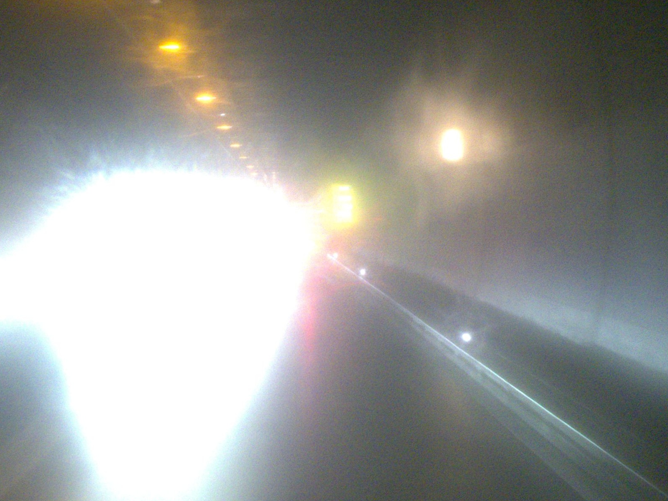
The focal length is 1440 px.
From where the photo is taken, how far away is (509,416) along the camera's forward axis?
38.1 feet

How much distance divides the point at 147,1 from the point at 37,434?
40.3 ft

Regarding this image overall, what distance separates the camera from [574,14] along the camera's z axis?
54.1 ft

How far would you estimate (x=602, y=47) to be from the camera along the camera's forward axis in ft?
51.4

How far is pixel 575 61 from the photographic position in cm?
1720

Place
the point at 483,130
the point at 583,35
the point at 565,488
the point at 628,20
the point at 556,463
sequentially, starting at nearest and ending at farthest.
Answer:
the point at 565,488, the point at 556,463, the point at 628,20, the point at 583,35, the point at 483,130

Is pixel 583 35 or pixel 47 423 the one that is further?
pixel 583 35

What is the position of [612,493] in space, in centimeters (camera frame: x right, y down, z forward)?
(160, 139, 833)

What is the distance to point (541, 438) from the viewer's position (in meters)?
10.6

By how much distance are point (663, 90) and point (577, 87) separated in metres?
3.91

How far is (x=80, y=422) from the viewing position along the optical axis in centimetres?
1096

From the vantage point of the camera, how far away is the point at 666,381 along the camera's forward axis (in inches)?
502

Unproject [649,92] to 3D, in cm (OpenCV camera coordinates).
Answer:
(310, -155, 1425)

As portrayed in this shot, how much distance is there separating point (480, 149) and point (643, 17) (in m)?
12.4

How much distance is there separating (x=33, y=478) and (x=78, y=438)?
5.61 ft

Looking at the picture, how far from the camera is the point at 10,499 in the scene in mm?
7956

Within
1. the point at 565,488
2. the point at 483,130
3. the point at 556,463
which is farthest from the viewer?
the point at 483,130

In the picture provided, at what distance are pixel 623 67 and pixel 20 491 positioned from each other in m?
8.87

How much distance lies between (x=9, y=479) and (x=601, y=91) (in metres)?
9.76

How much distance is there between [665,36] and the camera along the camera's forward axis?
1326cm

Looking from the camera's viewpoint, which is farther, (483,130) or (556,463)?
(483,130)

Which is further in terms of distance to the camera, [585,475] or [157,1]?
[157,1]

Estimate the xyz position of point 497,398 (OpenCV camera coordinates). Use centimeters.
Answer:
(146, 132, 1294)
